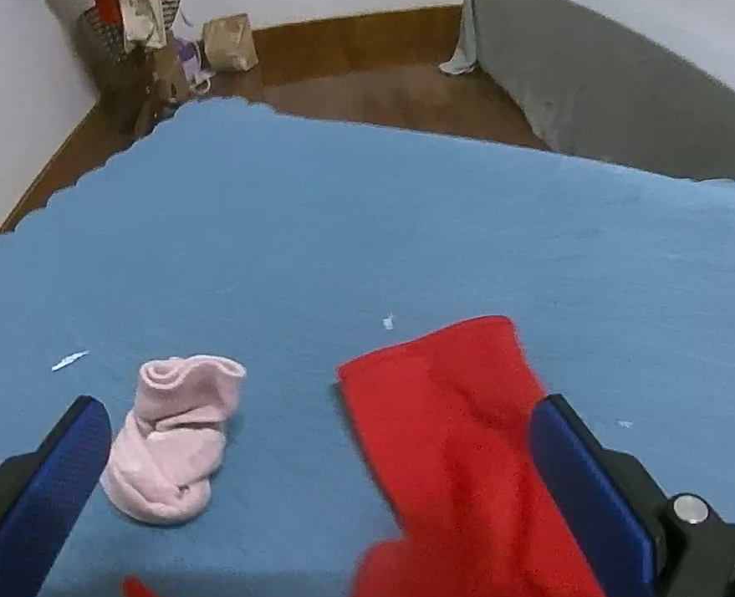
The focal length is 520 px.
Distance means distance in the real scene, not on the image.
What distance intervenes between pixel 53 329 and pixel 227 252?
111 mm

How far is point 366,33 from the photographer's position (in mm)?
2067

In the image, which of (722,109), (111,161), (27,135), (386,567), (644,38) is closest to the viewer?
(386,567)

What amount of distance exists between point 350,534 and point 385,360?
0.069 meters

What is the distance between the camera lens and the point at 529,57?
4.344ft

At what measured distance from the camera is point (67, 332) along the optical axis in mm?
244

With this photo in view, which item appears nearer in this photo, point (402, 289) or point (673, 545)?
point (673, 545)

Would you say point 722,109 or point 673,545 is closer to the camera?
point 673,545

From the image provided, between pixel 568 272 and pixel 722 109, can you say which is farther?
pixel 722 109

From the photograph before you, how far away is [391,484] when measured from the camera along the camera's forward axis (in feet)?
0.561

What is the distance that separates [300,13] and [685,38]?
174.8 cm

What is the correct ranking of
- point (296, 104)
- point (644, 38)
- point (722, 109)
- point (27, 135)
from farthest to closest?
point (296, 104), point (27, 135), point (644, 38), point (722, 109)

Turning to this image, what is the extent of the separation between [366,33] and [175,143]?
1965mm

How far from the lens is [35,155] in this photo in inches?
45.56

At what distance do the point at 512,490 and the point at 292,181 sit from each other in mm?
246

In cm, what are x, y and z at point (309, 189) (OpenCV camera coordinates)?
(-3.7, -7.0, 32.5)

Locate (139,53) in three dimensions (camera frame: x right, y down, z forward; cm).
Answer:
(-72.7, -78.7, 139.6)

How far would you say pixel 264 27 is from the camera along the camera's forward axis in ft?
6.677

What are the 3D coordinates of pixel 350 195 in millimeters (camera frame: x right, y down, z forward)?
(-10, -64, 314)

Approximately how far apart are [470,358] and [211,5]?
228.3 centimetres

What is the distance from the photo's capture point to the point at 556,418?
10.0 cm

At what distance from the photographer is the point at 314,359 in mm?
223

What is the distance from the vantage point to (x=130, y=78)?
151.8 centimetres
